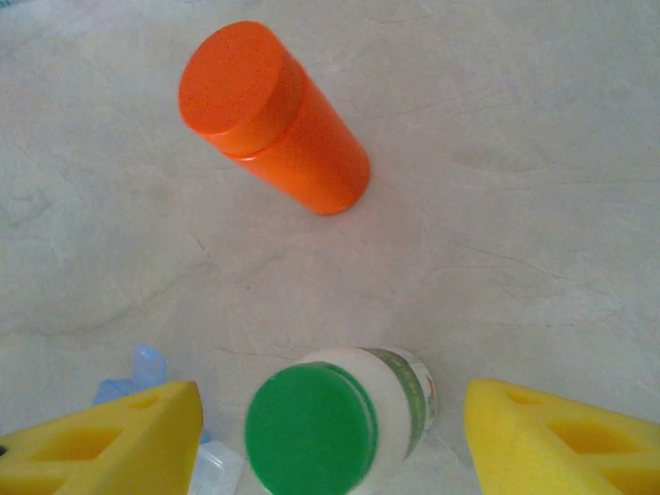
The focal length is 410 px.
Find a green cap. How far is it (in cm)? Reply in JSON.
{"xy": [310, 423], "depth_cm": 11.6}
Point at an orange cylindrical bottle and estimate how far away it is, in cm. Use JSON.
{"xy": [249, 98], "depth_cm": 15.2}
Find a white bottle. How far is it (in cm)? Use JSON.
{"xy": [333, 425], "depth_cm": 11.4}
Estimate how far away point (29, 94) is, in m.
0.430
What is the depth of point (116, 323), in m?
0.308
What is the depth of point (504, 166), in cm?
21.4
